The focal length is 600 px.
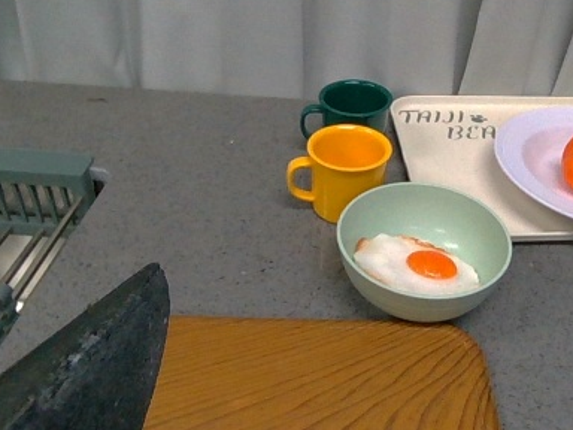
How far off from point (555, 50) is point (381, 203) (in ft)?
1.20

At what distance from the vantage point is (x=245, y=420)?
0.38 meters

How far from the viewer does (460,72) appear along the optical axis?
0.72 metres

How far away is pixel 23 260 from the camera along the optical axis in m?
0.61

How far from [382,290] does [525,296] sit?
0.482 ft

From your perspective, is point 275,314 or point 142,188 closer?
point 275,314

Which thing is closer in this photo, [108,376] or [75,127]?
[108,376]

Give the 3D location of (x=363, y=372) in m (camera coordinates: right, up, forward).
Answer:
(0.052, -0.106, 0.405)

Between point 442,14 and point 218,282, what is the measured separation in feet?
1.34

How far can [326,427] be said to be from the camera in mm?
374

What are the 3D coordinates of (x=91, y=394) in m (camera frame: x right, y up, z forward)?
(-0.024, -0.023, 0.080)

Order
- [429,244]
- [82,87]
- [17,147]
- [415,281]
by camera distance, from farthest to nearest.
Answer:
1. [82,87]
2. [17,147]
3. [429,244]
4. [415,281]

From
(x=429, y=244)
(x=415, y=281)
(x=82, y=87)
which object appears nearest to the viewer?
(x=415, y=281)

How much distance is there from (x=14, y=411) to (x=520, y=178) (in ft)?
1.83

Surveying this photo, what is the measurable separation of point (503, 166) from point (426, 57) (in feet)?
0.66

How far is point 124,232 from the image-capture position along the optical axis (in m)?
0.55

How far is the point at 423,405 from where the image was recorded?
38.4 centimetres

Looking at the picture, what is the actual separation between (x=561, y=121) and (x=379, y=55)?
9.08 inches

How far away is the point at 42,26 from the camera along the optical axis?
74.2 centimetres

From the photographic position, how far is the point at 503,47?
2.221ft

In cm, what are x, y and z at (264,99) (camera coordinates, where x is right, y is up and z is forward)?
(-2.6, 14.7, 75.7)

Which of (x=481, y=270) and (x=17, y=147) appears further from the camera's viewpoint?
(x=17, y=147)

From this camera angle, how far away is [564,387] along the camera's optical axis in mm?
402
